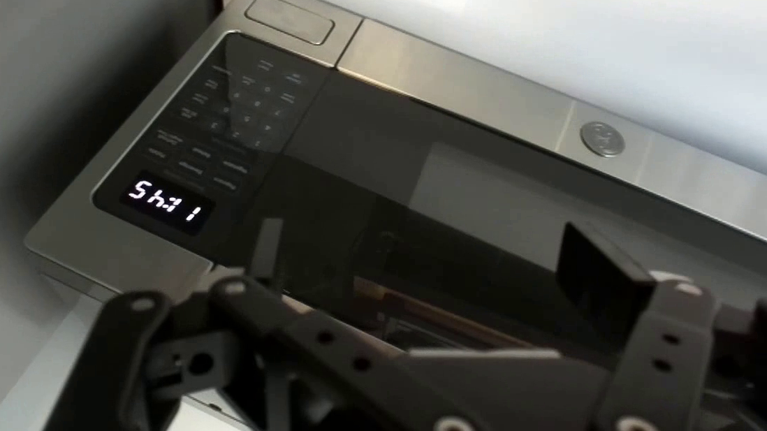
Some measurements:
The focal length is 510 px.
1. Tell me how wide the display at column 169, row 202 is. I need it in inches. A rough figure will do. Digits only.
1
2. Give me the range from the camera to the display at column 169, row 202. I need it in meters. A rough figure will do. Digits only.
0.30
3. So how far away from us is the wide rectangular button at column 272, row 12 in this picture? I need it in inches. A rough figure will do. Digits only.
16
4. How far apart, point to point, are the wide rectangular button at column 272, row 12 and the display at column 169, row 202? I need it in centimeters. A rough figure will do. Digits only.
18
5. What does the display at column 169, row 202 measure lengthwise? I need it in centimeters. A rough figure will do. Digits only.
5
